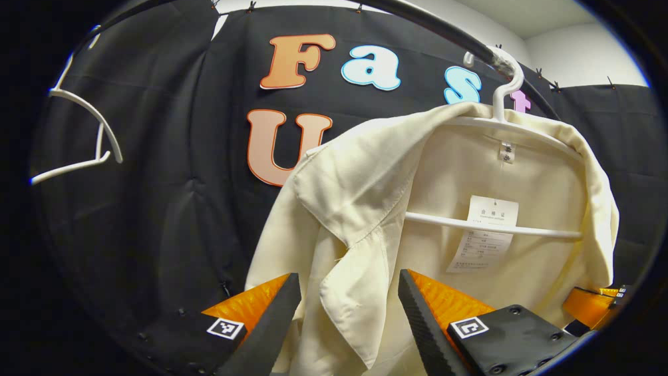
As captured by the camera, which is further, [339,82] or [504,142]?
[339,82]

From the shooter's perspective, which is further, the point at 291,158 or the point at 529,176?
the point at 291,158

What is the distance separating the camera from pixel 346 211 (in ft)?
0.553

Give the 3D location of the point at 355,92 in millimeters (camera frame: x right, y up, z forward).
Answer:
(79, 419, 750)

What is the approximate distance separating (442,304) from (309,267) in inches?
5.88

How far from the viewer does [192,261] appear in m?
0.745

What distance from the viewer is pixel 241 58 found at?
73.1 centimetres

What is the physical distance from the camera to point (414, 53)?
72.1cm

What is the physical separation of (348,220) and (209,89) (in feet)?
3.151

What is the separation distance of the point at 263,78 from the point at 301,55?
19.1 cm

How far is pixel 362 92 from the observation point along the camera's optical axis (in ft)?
2.460

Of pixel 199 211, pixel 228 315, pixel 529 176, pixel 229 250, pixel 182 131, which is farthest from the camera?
pixel 229 250

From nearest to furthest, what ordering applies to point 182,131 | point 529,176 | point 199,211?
point 529,176 → point 182,131 → point 199,211

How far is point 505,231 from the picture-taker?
142 mm

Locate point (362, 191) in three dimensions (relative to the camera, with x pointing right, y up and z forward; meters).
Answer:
(0.022, -0.004, 0.166)

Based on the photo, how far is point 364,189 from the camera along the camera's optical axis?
0.165 m

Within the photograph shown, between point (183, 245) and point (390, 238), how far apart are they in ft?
2.971

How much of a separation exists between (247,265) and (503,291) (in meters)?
1.113

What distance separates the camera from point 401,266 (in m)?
0.186

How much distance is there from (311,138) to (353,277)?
691 mm

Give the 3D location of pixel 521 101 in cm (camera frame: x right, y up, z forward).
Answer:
(98.4, 51.2, 70.3)

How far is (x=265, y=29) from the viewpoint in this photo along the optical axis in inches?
27.63

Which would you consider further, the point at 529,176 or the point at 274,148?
the point at 274,148
